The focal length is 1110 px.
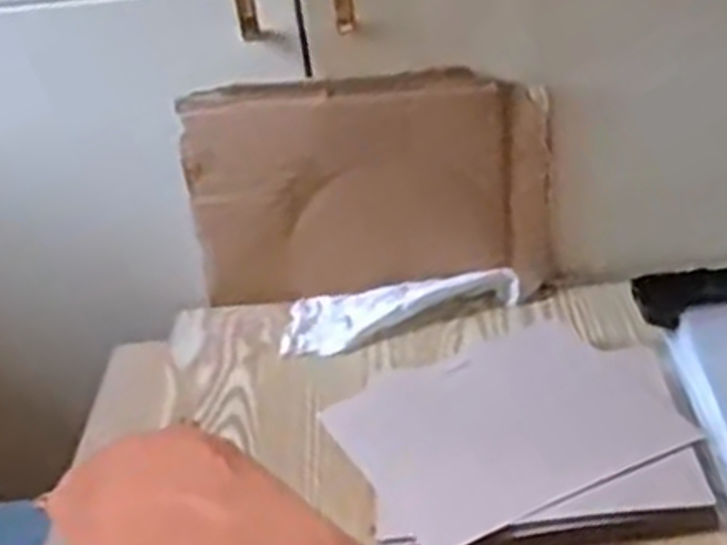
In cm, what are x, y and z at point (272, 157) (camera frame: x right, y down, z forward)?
(-7.2, -9.1, 88.5)

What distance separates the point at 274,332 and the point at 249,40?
0.23 m

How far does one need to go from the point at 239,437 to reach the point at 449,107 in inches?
11.46

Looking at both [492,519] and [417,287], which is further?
[417,287]

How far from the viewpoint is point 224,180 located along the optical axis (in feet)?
2.94

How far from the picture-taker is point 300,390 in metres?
0.82

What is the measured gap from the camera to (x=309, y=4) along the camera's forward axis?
2.670 feet

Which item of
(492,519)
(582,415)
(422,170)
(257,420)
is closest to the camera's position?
(492,519)

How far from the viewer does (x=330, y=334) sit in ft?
2.85

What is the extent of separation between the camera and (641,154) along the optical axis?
2.857 feet

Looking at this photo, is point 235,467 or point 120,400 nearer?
point 235,467

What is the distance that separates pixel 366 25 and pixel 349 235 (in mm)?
187

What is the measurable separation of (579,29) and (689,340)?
249 mm

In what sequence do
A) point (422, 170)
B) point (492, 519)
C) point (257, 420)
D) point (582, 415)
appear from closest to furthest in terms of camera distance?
1. point (492, 519)
2. point (582, 415)
3. point (257, 420)
4. point (422, 170)

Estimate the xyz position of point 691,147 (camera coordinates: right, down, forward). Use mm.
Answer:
(259, -99, 870)

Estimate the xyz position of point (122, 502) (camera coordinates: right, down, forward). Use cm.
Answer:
(-15.5, 14.8, 72.5)

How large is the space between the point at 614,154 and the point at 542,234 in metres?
0.09

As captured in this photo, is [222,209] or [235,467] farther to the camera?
[222,209]

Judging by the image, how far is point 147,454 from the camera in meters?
0.77

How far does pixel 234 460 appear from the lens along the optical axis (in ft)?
2.47

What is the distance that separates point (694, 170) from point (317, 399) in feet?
1.16

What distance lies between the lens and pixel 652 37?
83.8 cm

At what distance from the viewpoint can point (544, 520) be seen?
649mm
